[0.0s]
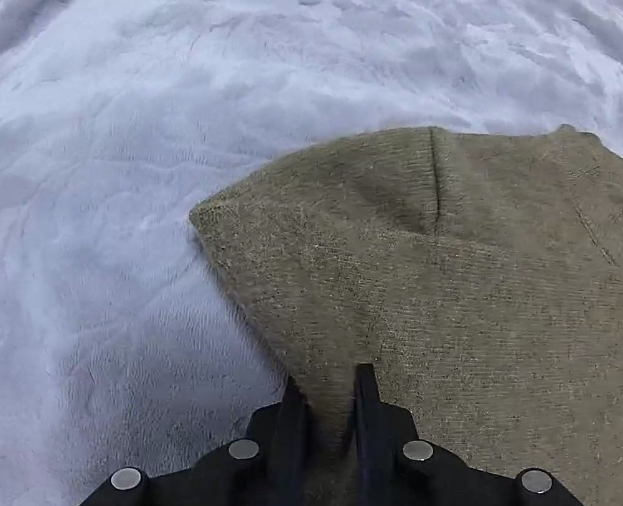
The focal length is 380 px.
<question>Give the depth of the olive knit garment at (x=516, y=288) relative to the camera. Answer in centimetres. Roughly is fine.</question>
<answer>Somewhere near 13 centimeters.</answer>
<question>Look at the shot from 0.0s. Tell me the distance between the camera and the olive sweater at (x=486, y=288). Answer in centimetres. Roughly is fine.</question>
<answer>Maybe 13 centimeters.</answer>
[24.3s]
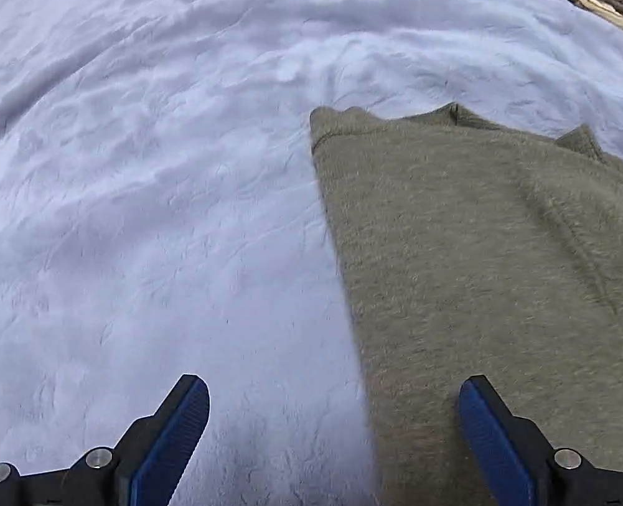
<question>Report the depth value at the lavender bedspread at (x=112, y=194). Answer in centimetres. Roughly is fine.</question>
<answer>It's about 23 centimeters away.</answer>
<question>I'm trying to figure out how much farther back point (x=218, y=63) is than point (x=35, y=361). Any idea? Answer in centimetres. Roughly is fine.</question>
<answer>Just about 10 centimeters.</answer>
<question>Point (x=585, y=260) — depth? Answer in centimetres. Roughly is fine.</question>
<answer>Maybe 17 centimeters.</answer>
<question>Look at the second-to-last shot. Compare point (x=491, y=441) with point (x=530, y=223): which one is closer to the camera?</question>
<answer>Point (x=491, y=441) is closer.</answer>
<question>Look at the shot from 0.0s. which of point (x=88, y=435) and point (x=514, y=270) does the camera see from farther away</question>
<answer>Point (x=514, y=270), it's more distant.</answer>
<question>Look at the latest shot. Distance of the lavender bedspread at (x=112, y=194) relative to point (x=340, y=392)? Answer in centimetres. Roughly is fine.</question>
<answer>Around 19 centimeters.</answer>
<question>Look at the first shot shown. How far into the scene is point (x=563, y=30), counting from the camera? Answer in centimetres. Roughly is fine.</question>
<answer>It's roughly 21 centimeters from the lens.</answer>
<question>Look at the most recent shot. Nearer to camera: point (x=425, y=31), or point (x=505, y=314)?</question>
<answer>point (x=505, y=314)</answer>
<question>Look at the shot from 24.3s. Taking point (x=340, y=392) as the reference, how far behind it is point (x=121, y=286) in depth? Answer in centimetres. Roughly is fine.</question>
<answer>It's 3 centimeters deeper.</answer>
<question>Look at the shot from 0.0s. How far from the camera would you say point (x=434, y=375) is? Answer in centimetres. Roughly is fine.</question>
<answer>Depth: 12 centimeters.</answer>
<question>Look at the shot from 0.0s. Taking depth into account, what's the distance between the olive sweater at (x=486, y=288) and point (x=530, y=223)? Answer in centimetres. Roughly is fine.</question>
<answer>About 4 centimeters, straight-line.</answer>
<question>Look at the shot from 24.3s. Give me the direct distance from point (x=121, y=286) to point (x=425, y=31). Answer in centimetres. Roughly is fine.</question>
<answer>Looks like 30 centimeters.</answer>
